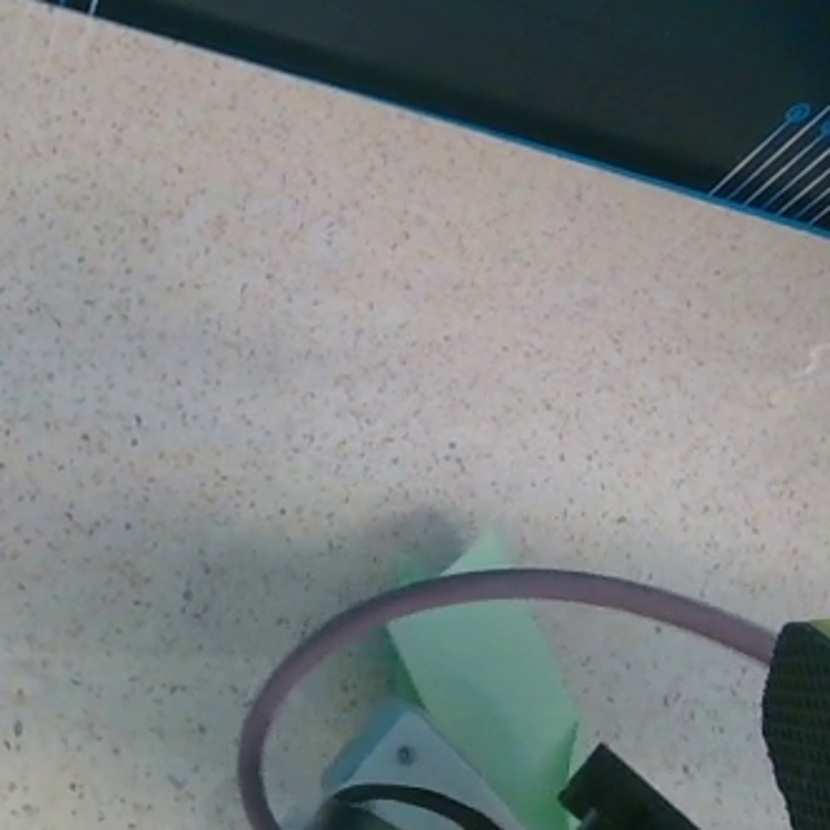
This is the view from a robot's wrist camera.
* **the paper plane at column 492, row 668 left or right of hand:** right
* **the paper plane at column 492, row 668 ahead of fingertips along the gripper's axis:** 0.254 metres
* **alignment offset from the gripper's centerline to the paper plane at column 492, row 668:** 0.069 metres right; 0.277 metres down
